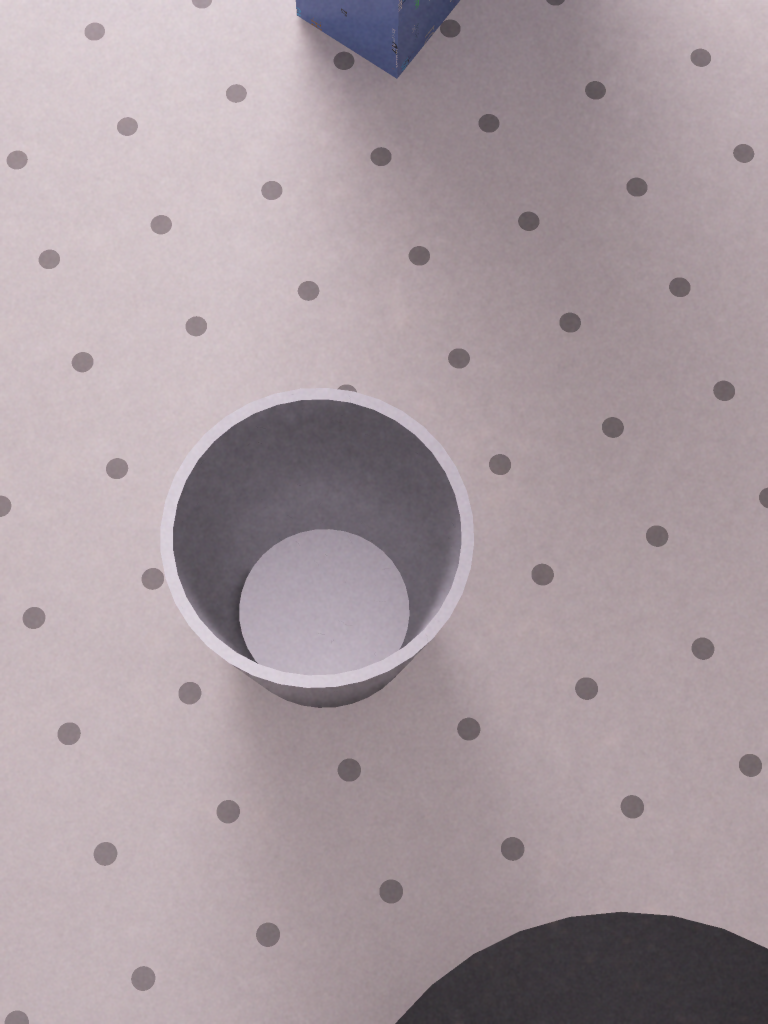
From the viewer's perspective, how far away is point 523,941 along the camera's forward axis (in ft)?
0.94

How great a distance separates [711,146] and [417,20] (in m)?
0.10

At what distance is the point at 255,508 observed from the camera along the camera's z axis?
1.712ft

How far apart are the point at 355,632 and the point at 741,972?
271 mm

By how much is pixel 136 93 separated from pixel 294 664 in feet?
0.60

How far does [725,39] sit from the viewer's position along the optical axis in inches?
23.63

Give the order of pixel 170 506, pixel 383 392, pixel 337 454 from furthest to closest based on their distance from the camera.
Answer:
pixel 383 392 > pixel 337 454 > pixel 170 506

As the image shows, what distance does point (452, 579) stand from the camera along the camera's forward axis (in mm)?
473

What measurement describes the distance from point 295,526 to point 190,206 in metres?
0.11

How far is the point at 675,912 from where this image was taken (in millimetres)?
520

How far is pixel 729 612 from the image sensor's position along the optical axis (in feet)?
1.79

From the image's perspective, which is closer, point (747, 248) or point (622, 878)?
point (622, 878)

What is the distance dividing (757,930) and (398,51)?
0.27m

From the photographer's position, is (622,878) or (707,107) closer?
(622,878)

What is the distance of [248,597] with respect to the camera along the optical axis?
542mm

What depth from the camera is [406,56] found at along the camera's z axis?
0.59 metres

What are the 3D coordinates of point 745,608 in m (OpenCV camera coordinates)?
(0.100, 0.027, 0.545)

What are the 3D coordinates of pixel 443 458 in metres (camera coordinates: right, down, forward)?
(0.014, -0.013, 0.479)

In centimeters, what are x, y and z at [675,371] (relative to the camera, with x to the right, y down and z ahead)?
(8.4, -4.1, 56.7)

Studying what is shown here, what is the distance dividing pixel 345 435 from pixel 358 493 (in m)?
0.03

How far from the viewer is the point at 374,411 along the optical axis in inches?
19.02

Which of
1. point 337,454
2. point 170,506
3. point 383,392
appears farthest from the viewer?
point 383,392
